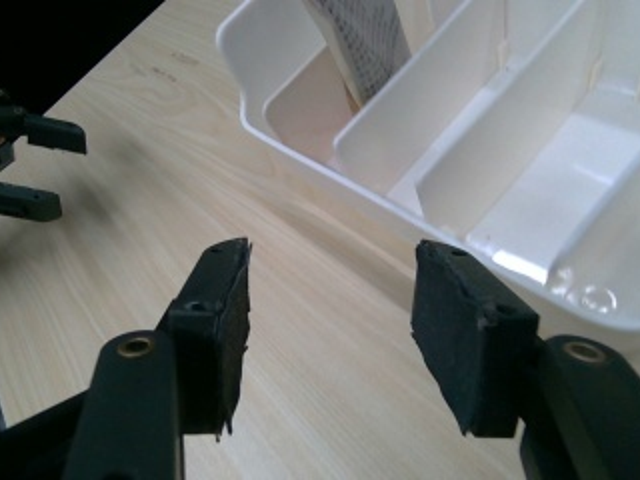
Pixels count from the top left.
[INFO] the spot at pixel (269, 247) distance from viewpoint (metres): 0.262
[INFO] the spot at pixel (99, 211) distance from viewpoint (metres): 0.345
[INFO] the spot at pixel (411, 351) distance from viewpoint (metres): 0.202
[INFO] the spot at pixel (275, 445) distance from viewpoint (metres): 0.201
[INFO] the spot at pixel (293, 371) distance from viewpoint (metres): 0.216
[INFO] the spot at pixel (41, 123) distance from viewpoint (metres): 0.291
